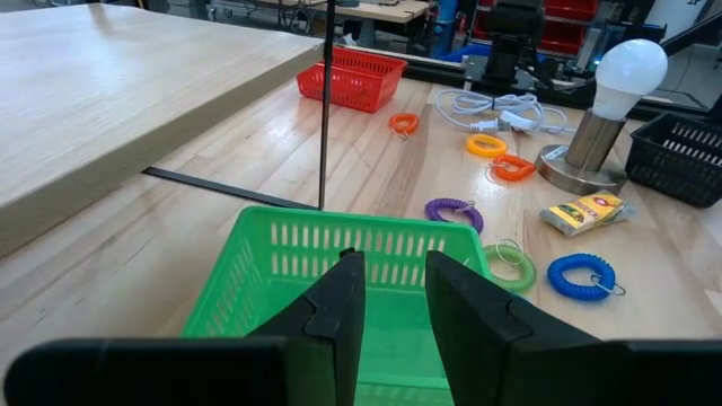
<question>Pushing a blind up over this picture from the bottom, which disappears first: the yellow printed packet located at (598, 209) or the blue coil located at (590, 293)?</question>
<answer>the blue coil</answer>
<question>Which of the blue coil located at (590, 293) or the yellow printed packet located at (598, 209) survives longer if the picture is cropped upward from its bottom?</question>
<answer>the yellow printed packet</answer>
